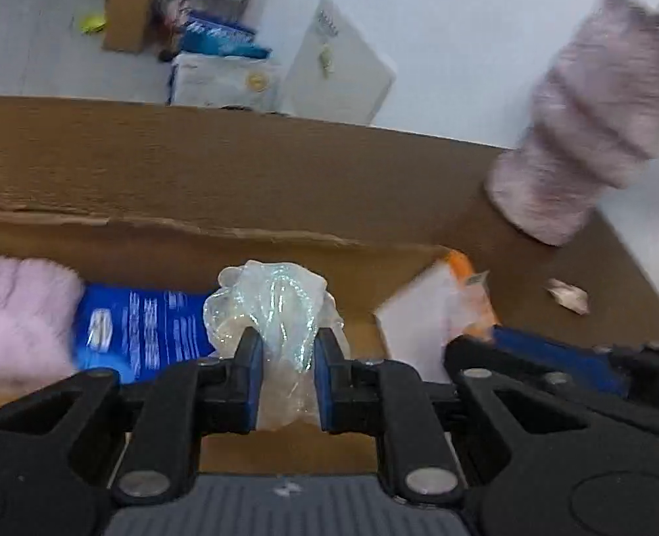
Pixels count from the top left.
How much is the distance from the open cardboard box at pixel (135, 234) to the blue packet at pixel (141, 333) in inches?
Answer:
about 1.7 in
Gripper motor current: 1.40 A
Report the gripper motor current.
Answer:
1.40 A
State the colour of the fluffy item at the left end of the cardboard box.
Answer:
The fluffy item is pale pink.
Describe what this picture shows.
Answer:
A black gripper reaches toward a shiny, translucent crumpled item in a cardboard box that also holds a blue packet, a fluffy pink item and an orange-and-white item, with a ribbed pinkish object standing on the brown surface behind.
What is the direct line distance between pixel (264, 178) and the lilac ribbed vase at pixel (595, 129) in inches?
Answer:
about 10.7 in
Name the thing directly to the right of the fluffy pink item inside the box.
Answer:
A blue packet with white print.
